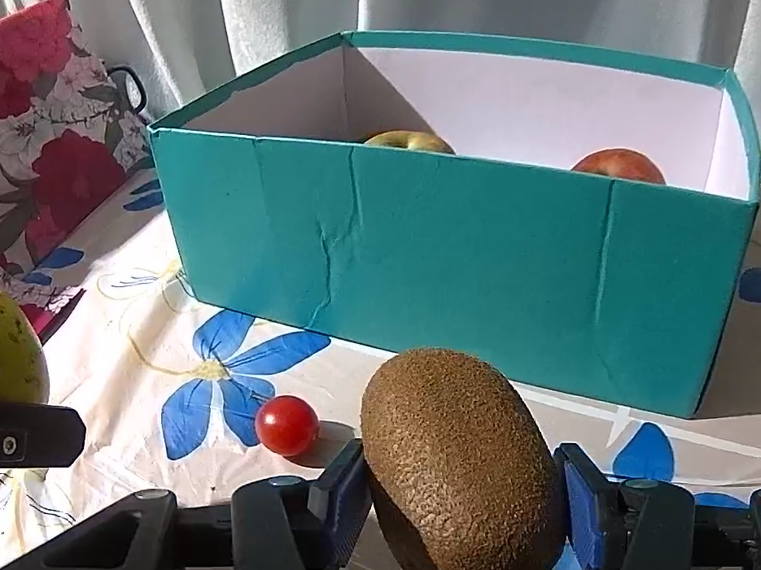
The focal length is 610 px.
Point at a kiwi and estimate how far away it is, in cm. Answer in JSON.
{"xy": [463, 479], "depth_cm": 11.4}
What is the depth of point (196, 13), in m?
0.521
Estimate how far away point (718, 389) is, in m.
0.275
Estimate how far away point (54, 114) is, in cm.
40.3
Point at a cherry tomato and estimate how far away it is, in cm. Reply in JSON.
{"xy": [286, 426], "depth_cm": 24.0}
